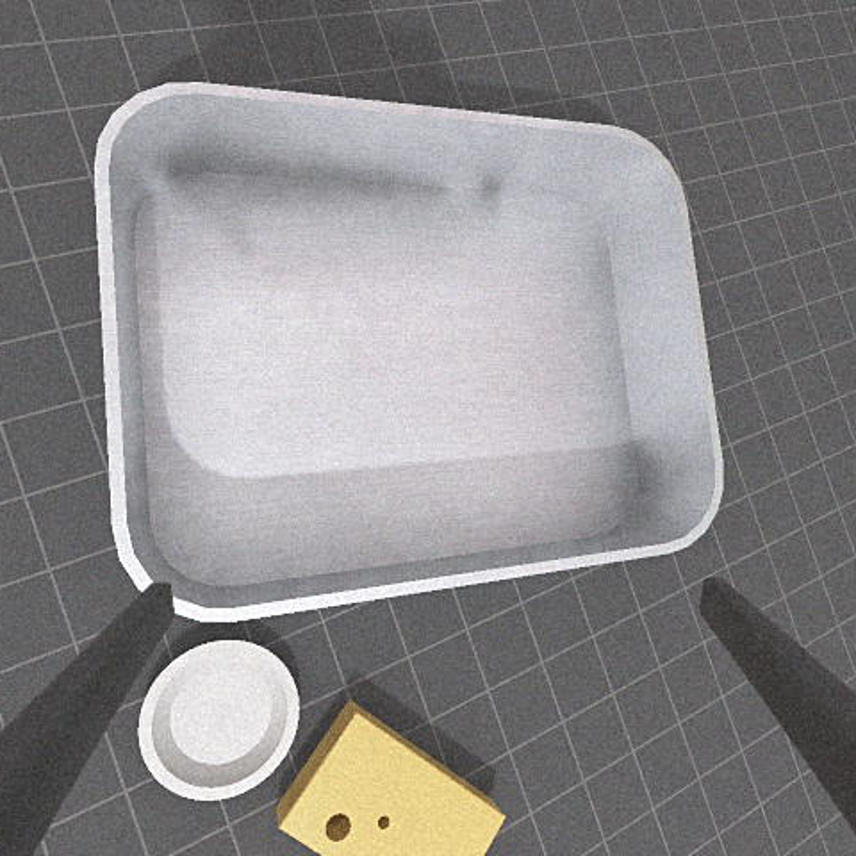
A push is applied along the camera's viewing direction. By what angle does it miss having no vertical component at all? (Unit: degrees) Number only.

71

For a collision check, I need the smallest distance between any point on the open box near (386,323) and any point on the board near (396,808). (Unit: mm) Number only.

51

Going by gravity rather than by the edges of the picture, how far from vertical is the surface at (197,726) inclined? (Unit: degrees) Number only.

90

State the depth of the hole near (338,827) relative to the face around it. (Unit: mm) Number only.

13

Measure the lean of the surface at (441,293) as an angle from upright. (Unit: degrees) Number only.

90

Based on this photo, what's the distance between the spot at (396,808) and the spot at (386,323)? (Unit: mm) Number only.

205

